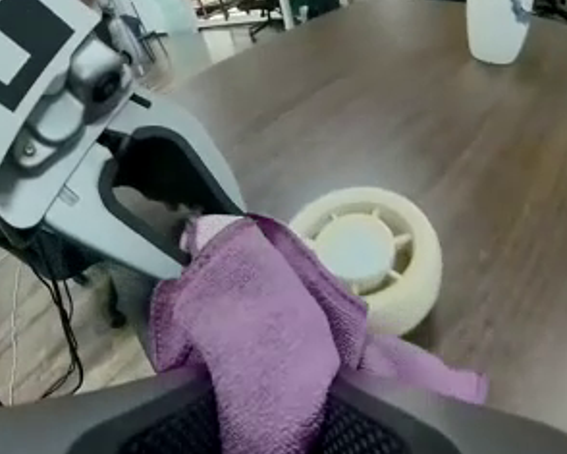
camera depth of the spot at (388, 4)	55.8cm
camera depth of the bunched-up purple cloth located at (257, 348)	8.2cm
camera depth of the spot at (324, 147)	24.8cm
camera depth of the spot at (280, 176)	23.6cm
